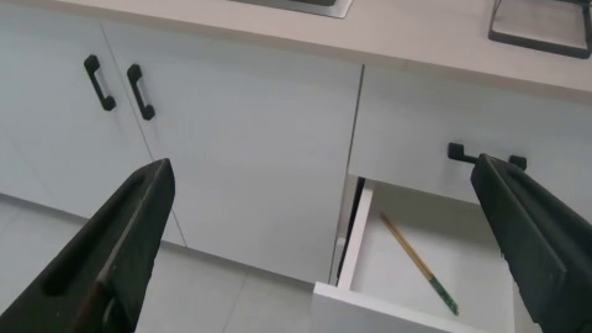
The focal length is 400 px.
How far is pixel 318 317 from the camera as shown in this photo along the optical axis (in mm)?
595

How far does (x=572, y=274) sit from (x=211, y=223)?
0.902 m

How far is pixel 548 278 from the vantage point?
0.301 feet

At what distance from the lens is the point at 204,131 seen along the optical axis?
0.715 metres

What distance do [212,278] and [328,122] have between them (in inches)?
27.66

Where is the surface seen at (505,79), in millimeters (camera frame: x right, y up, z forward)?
(241, 101, 478)

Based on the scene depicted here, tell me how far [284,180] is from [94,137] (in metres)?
0.404

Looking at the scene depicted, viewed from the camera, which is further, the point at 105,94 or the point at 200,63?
the point at 105,94

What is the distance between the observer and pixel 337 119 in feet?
2.004

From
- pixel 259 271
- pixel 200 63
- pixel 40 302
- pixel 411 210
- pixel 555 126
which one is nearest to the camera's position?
pixel 40 302

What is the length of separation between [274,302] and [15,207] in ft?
2.897

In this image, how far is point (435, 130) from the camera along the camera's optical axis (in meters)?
0.570

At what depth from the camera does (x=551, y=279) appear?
0.091m

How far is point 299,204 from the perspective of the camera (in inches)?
31.22

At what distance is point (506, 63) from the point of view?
0.493 metres

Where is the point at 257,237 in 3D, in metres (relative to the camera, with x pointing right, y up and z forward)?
(-0.092, -0.162, 0.931)

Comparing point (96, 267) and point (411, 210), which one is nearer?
point (96, 267)

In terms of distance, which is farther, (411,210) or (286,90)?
(411,210)

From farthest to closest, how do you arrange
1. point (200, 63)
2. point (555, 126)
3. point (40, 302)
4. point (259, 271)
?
point (259, 271)
point (200, 63)
point (555, 126)
point (40, 302)

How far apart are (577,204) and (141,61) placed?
27.25 inches

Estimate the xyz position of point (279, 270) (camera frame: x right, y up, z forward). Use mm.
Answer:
(-45, -263, 1020)

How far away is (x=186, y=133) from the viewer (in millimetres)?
734

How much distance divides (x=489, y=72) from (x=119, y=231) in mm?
484
